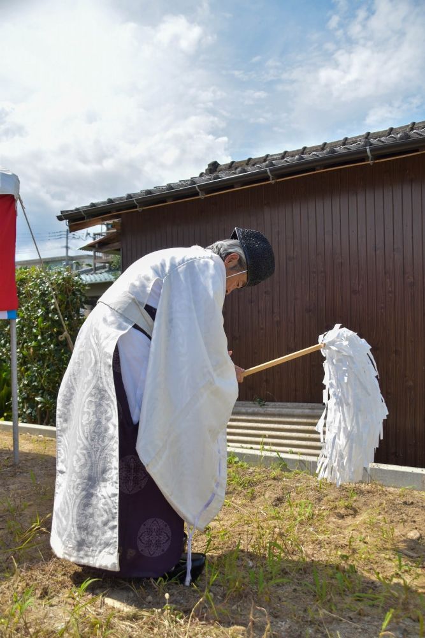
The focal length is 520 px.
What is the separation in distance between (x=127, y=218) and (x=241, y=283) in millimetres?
4488

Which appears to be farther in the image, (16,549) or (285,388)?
(285,388)

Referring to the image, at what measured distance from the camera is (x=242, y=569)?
2.50 metres

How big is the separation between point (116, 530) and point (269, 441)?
316 cm

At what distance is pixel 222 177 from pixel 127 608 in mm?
4457

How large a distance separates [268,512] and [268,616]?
1120 millimetres

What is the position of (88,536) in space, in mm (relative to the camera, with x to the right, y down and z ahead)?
(-514, 905, 2145)

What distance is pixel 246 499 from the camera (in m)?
3.48

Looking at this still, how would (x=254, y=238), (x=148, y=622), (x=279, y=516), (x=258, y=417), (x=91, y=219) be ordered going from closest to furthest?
1. (x=148, y=622)
2. (x=254, y=238)
3. (x=279, y=516)
4. (x=258, y=417)
5. (x=91, y=219)

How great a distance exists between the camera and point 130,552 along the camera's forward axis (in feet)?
7.03

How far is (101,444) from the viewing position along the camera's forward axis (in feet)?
7.13

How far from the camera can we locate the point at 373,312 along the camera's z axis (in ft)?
16.8

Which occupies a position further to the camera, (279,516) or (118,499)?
(279,516)

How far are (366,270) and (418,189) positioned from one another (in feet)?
2.93

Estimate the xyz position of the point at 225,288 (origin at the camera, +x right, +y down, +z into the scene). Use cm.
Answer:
(6, -14, 231)

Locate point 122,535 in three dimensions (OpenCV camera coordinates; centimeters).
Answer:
(-37, 89, 212)

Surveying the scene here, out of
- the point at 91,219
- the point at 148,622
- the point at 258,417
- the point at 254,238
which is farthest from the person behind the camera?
the point at 91,219

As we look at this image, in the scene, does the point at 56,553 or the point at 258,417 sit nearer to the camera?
the point at 56,553

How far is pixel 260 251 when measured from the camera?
8.30ft

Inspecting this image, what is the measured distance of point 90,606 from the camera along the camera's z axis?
2.10 m

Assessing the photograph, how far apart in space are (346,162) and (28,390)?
4.66m

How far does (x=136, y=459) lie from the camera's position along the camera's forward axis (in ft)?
7.12

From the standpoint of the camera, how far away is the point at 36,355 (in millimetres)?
6535
